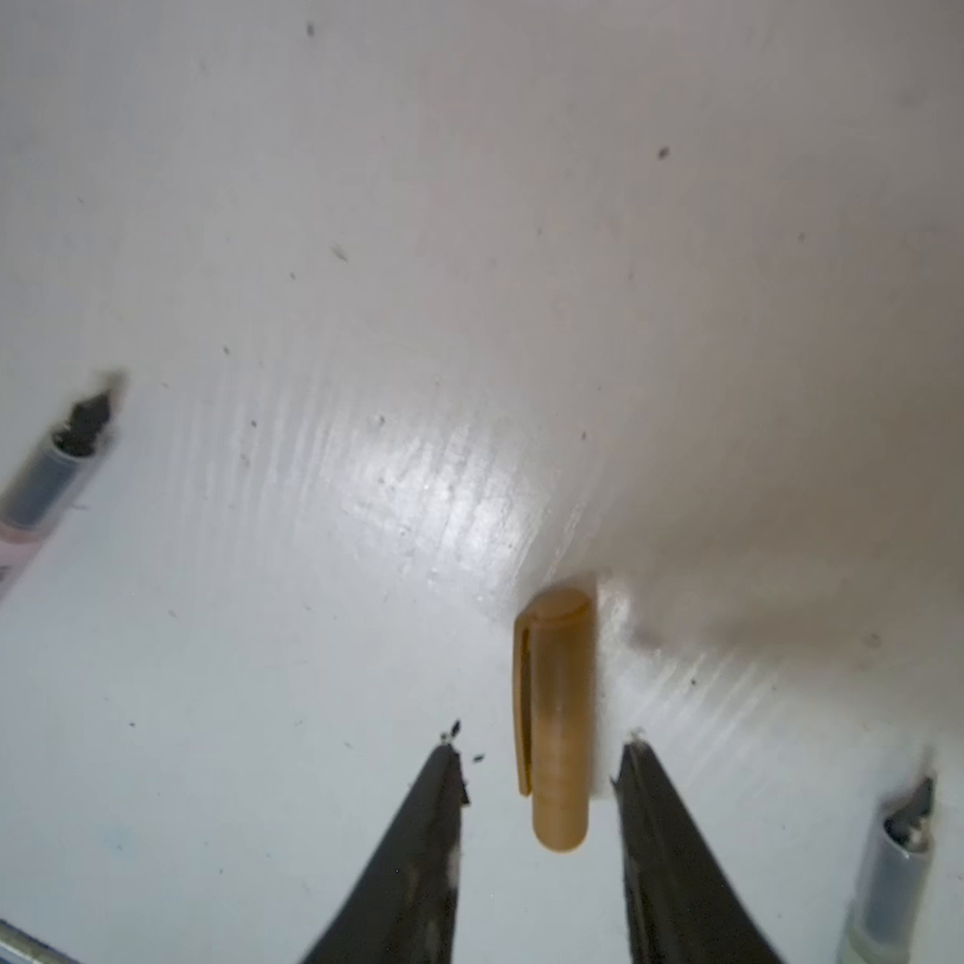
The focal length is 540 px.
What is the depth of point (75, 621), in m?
0.141
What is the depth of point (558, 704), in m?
0.111
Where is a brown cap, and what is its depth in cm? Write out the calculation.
Pixel: (555, 667)
Endpoints: (555, 585), (555, 852)
Apparent size = 852 - 585 = 267 px
Real size ~ 5.8 cm
Distance from the camera = focal length * real size / apparent size = 540 * 5.8 / 267 = 11.7 cm
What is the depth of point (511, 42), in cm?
8.2
